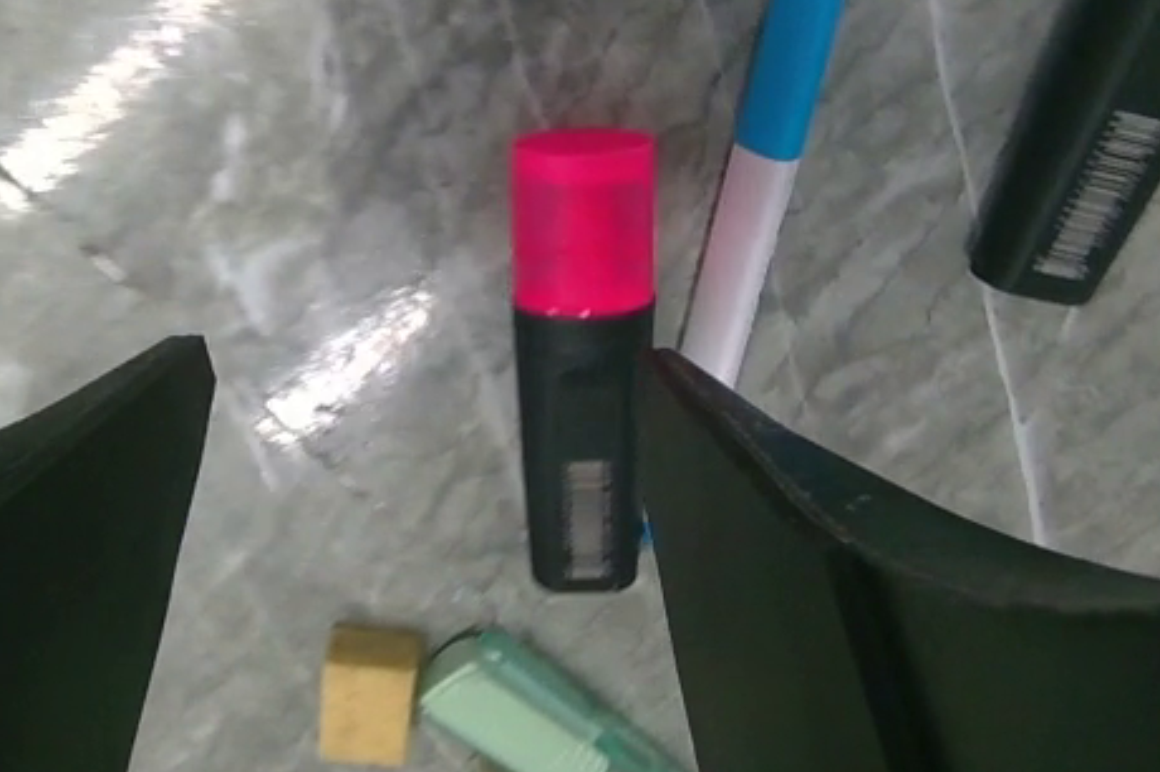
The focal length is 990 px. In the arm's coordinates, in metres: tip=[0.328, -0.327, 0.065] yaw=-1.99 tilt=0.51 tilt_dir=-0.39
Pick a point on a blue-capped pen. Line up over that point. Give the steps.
Blue-capped pen: pixel (760, 177)
Where the gripper would land: (435, 238)
Gap right in the picture: about 0.060 m
Gap up in the picture: about 0.017 m
Picture right, in the arm's axes = (cos(yaw), sin(yaw)) = (cos(-1.99), sin(-1.99)) = (-0.407, -0.913)
Picture up, in the arm's axes = (-sin(yaw), cos(yaw)) = (0.913, -0.407)
Move = gap right * picture right + gap up * picture up = 0.060 * (-0.407, -0.913) + 0.017 * (0.913, -0.407) = (-0.009, -0.062) m
Target = tip + move = (0.328, -0.327) + (-0.009, -0.062) = (0.319, -0.389) m
Distance to move = sqrt((-0.009)^2 + (-0.062)^2) = 0.063 m
Lined up already (within 0.02 m)? 0.063 >= 0.02, so no
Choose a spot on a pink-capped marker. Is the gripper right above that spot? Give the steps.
Pink-capped marker: pixel (578, 367)
Where the gripper would land: (435, 238)
Gap right in the picture: about 0.027 m
Gap up in the picture: about -0.020 m
Picture right, in the arm's axes = (cos(yaw), sin(yaw)) = (cos(-1.99), sin(-1.99)) = (-0.407, -0.913)
Picture up, in the arm's axes = (-sin(yaw), cos(yaw)) = (0.913, -0.407)
Move = gap right * picture right + gap up * picture up = 0.027 * (-0.407, -0.913) + (-0.020) * (0.913, -0.407) = (-0.029, -0.017) m
Target = tip + move = (0.328, -0.327) + (-0.029, -0.017) = (0.299, -0.344) m
Distance to move = sqrt((-0.029)^2 + (-0.017)^2) = 0.034 m
Lined up (within 0.02 m)? 0.034 >= 0.02, so no
